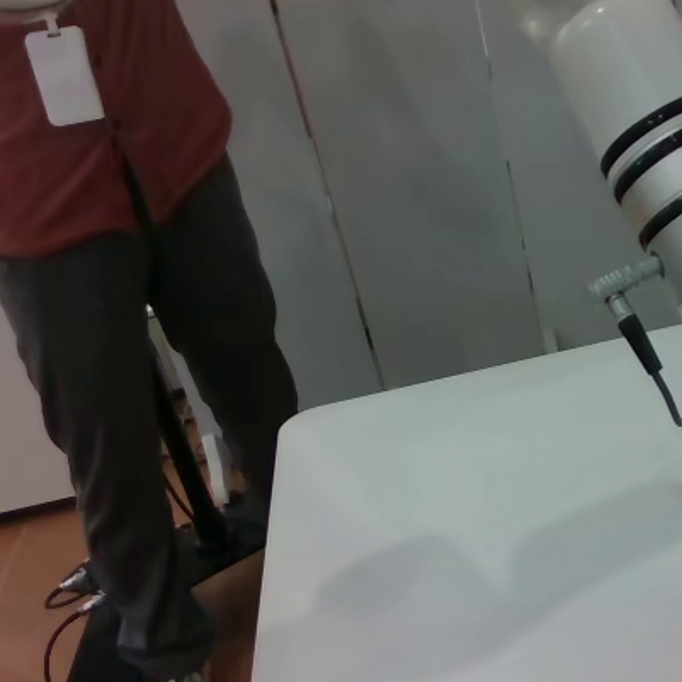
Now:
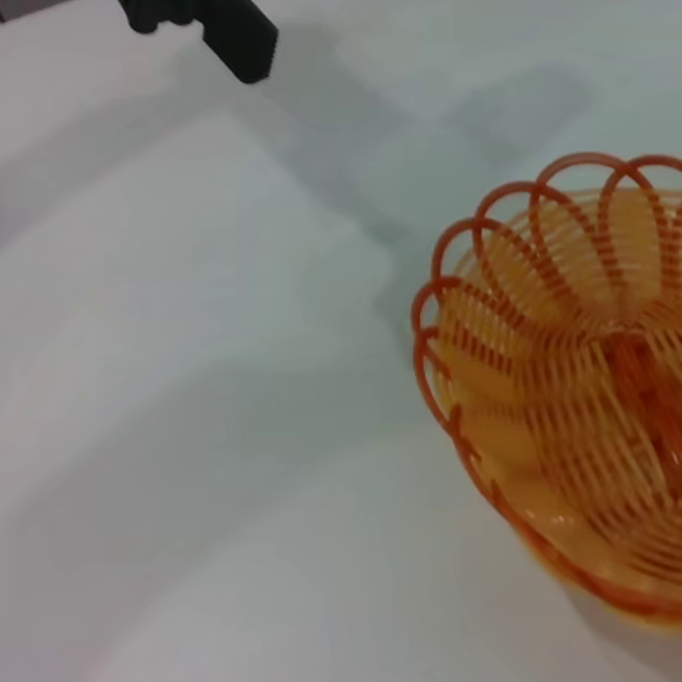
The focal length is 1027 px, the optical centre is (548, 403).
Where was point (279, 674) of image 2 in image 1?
out of view
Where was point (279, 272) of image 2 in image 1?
[648, 648]
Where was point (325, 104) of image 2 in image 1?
out of view
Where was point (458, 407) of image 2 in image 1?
out of view
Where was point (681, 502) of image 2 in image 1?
out of view
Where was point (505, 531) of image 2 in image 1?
out of view
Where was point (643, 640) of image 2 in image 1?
out of view
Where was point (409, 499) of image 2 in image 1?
out of view
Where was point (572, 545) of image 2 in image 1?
out of view
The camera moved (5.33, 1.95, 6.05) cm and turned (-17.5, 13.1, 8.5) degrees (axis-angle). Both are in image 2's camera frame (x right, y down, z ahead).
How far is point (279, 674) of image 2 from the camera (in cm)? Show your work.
Match in image 1: out of view, so can't triangulate
Estimated depth ≈ 30.6 cm
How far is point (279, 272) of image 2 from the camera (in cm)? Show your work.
Match in image 1: (648, 648)
Lens distortion: small
With the camera's turn undone = (648, 648) rotated by (17.5, -13.1, -8.5) degrees = (423, 330)
Parallax in x = 423 − 279 = 144 px
Pixels from centre = 423 − 548 = -125 px
Depth = (focal length × move right − pixels from centre × move ahead) / parallax = (1027 × 5.33 − (-125) × 6.05) / 144 = (5473.91 − (-756.25)) / 144 = 6230.16 / 144 = 43.3 cm
